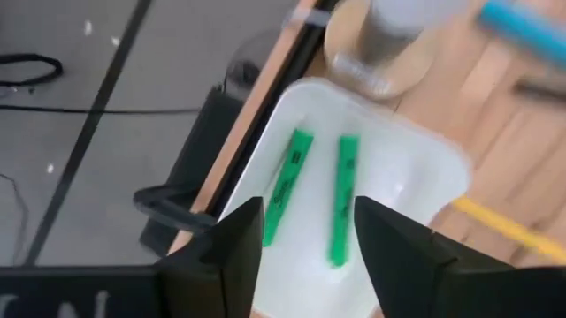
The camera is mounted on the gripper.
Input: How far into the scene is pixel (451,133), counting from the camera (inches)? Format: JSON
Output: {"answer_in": 9.7}
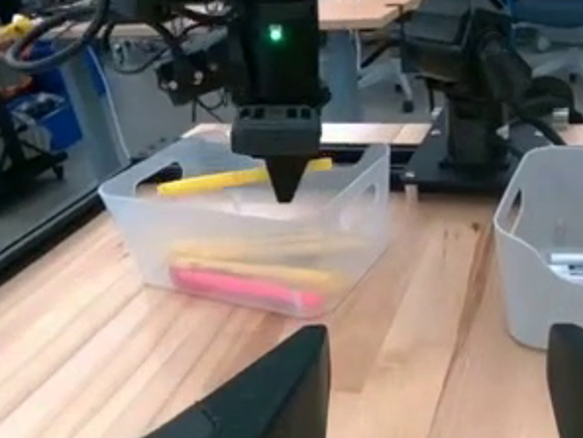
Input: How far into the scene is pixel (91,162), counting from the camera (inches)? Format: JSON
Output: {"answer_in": 120.1}
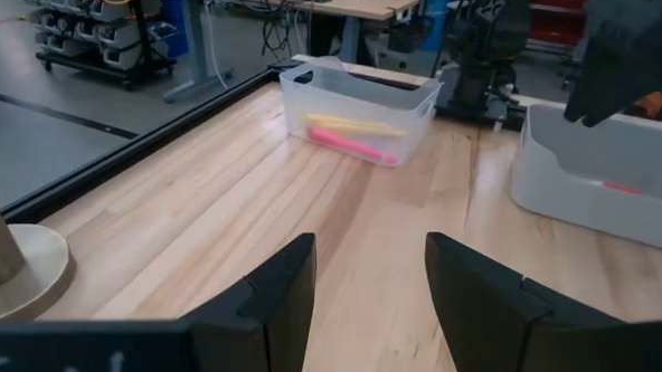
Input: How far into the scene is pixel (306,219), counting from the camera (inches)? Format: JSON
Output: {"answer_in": 14.8}
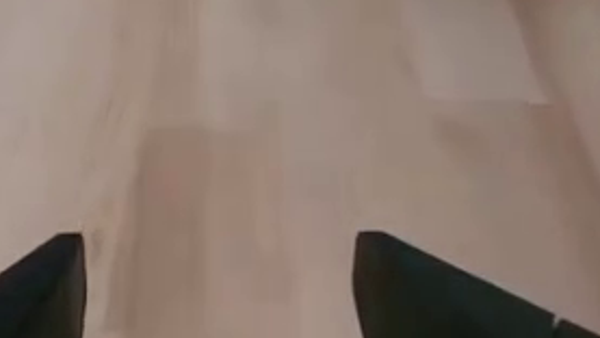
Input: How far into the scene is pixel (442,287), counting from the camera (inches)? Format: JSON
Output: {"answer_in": 3.5}
